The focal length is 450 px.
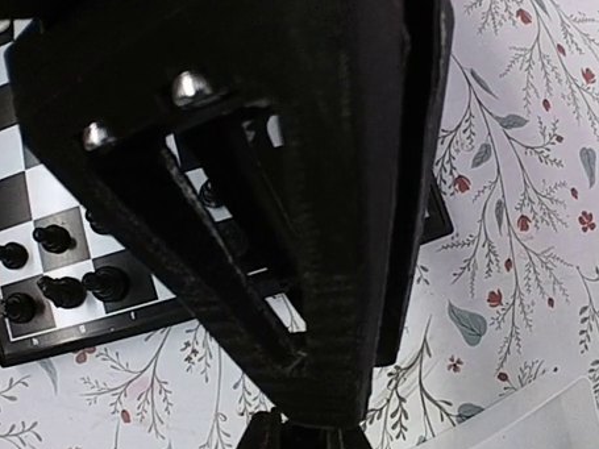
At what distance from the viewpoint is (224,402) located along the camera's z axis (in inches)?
9.51

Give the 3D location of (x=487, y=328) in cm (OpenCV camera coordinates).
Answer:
(11.9, 6.7, 26.5)

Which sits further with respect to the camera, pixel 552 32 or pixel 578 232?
pixel 552 32

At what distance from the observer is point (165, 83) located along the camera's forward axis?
0.049m

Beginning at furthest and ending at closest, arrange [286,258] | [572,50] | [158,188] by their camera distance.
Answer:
[572,50] > [286,258] > [158,188]

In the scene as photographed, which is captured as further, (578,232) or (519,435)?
(578,232)

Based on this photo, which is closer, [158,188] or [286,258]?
[158,188]

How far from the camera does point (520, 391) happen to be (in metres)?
0.257

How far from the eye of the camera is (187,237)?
0.242 feet

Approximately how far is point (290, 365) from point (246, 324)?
0.010m

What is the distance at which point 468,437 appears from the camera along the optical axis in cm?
24.5

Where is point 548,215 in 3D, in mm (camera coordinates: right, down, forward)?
(174, -4, 282)

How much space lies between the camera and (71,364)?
23.4 cm

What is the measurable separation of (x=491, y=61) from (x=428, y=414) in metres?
0.248

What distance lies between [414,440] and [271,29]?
267 millimetres

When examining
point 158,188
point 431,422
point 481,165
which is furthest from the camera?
point 481,165

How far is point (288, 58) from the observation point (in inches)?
1.68

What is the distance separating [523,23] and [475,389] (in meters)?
0.279

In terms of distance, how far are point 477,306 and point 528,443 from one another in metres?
0.107

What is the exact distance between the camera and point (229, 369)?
0.245 meters

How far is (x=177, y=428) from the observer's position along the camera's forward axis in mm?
236

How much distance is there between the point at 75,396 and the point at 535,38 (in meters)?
0.415

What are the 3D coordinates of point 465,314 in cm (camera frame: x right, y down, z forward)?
(10.3, 5.7, 26.5)
